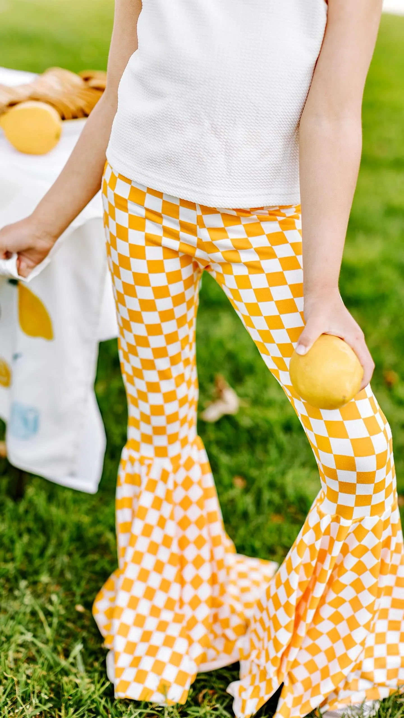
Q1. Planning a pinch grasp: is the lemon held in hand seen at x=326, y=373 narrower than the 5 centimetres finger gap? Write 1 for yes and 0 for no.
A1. 0

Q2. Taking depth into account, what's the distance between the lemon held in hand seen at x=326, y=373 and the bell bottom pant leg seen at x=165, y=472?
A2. 35 centimetres.

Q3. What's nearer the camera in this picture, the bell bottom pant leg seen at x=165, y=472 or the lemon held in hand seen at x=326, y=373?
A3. The lemon held in hand.

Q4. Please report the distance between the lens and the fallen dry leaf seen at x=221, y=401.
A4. 183 centimetres.

